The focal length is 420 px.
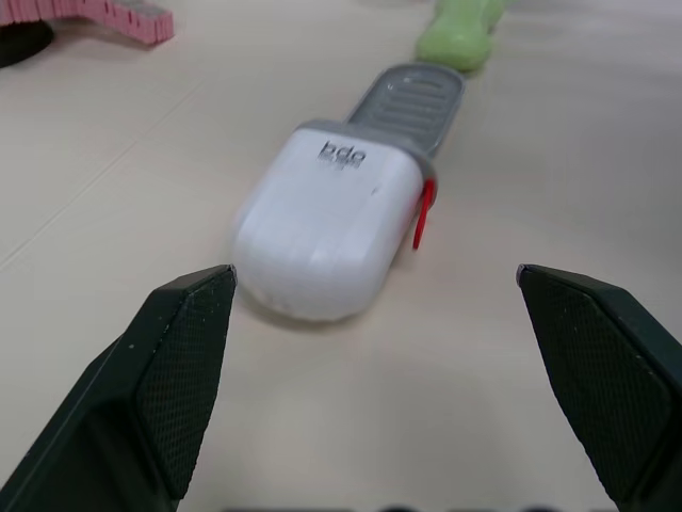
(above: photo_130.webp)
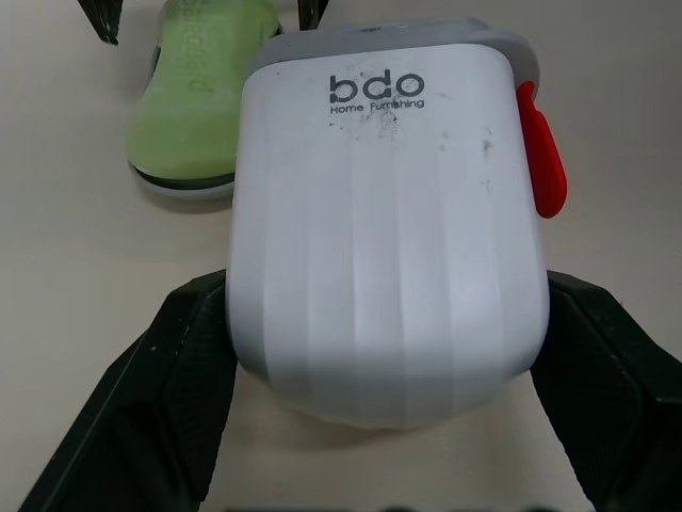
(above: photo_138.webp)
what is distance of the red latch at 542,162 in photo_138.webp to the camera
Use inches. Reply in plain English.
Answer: Around 3.7 inches.
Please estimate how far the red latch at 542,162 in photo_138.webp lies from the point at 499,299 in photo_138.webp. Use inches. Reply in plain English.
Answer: Just about 1.7 inches.
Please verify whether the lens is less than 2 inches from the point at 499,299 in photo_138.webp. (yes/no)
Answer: no
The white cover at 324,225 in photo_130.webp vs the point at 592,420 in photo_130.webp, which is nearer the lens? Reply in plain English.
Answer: The point at 592,420 in photo_130.webp is closest.
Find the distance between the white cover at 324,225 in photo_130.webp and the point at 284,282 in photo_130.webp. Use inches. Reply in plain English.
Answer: Best guess: 1.0 inches.
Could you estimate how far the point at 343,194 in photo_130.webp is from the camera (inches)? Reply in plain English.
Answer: 6.5 inches or so.
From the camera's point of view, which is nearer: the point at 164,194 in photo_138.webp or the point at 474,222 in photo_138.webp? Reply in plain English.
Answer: It's the point at 474,222 in photo_138.webp.
